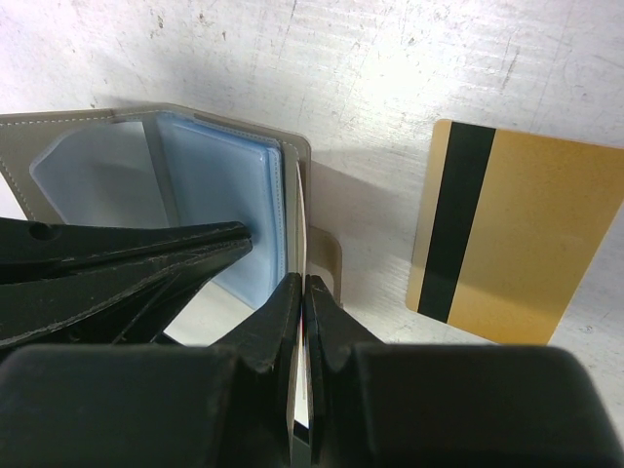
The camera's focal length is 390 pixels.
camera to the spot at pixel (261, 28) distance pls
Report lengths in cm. I'd estimate 13.2cm.
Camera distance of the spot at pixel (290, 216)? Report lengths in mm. Around 170mm.
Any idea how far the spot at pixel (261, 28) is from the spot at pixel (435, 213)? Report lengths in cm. Roughly 8.8cm in a straight line.
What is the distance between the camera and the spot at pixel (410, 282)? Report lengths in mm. It's about 158mm away.
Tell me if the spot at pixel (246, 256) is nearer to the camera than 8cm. No.
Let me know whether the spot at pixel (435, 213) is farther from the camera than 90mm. Yes.
